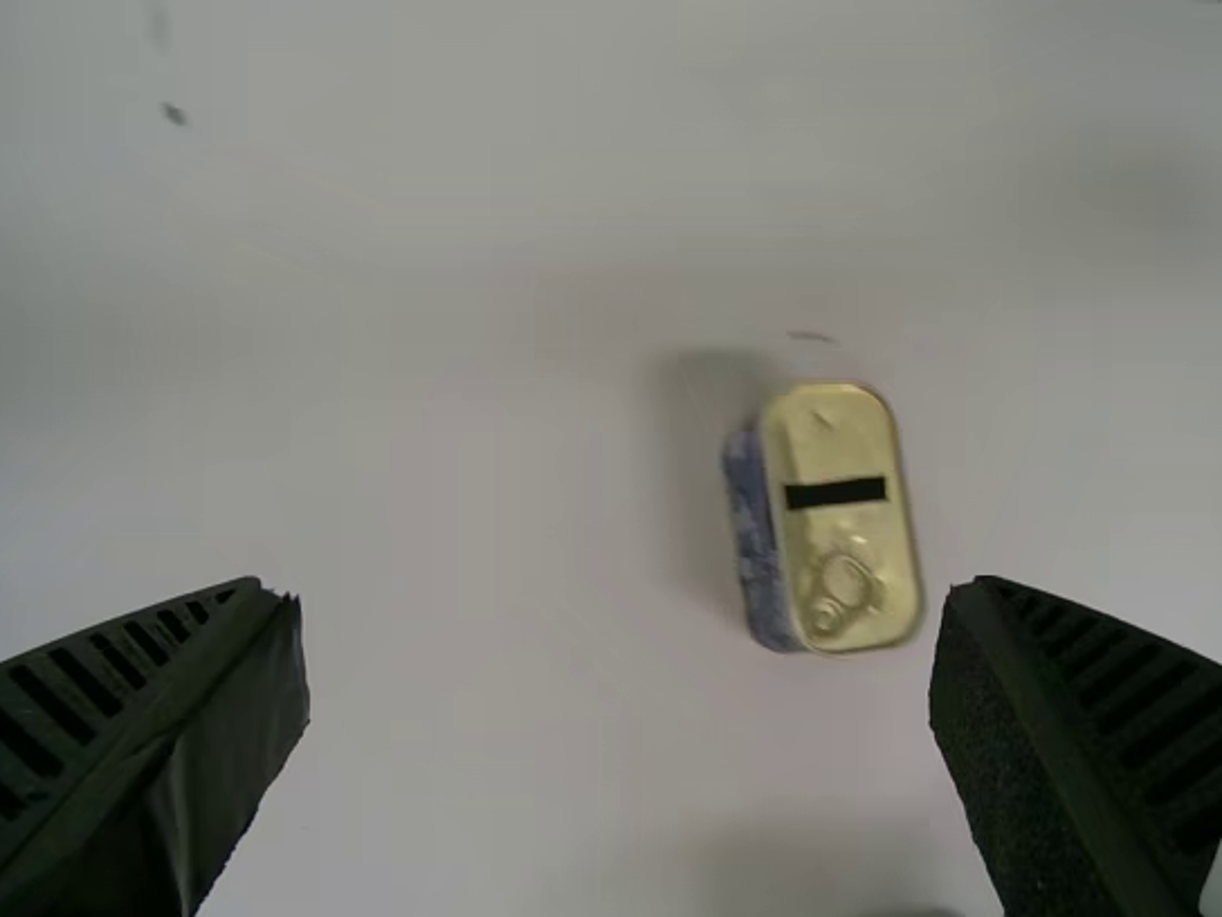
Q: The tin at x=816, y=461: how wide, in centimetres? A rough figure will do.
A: About 7 centimetres across.
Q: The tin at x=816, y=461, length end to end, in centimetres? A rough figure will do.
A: around 10 centimetres
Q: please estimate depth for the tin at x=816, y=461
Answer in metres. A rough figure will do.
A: Maybe 0.31 metres.
